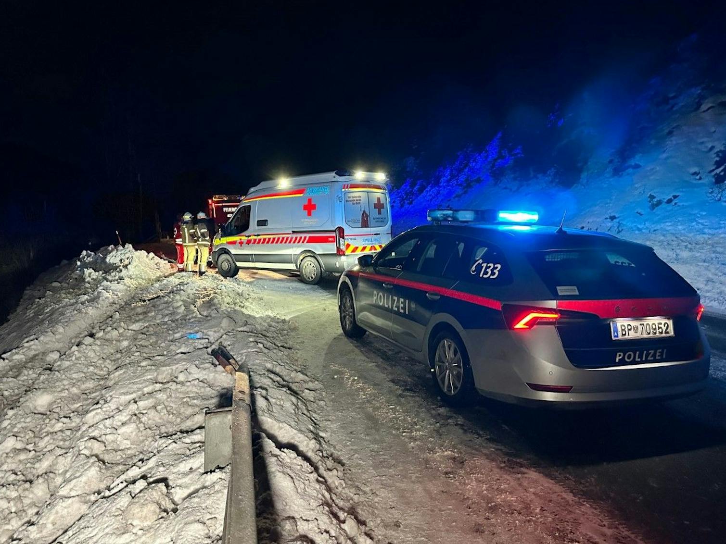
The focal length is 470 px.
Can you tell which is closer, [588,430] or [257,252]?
[588,430]

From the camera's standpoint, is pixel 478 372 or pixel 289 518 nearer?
pixel 289 518

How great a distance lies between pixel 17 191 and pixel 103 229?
17.0m

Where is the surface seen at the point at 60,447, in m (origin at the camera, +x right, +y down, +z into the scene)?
(-2.67, 1.55, 4.14)

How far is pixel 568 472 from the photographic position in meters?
3.42

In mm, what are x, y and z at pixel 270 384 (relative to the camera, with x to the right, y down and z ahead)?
(-906, 1094, 4601)

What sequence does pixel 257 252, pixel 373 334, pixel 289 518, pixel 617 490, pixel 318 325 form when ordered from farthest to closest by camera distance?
pixel 257 252 → pixel 318 325 → pixel 373 334 → pixel 617 490 → pixel 289 518

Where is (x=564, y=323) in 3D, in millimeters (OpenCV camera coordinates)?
(1448, 372, 3437)

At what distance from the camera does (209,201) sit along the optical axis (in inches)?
745

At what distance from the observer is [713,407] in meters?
4.41

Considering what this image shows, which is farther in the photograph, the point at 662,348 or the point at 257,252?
the point at 257,252

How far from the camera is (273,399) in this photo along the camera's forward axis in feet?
13.9

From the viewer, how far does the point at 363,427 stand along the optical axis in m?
4.07

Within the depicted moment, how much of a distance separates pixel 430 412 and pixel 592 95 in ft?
77.8

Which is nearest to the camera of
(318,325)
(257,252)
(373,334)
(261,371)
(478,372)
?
(478,372)

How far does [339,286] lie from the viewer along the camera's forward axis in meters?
6.79

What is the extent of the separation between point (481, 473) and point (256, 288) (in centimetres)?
718

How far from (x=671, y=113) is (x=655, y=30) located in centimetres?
778

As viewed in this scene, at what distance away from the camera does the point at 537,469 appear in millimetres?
3454

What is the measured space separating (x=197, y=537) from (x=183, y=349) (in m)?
3.36

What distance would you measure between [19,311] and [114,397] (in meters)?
9.80

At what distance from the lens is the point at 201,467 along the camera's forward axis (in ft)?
10.1

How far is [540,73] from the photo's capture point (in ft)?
94.4
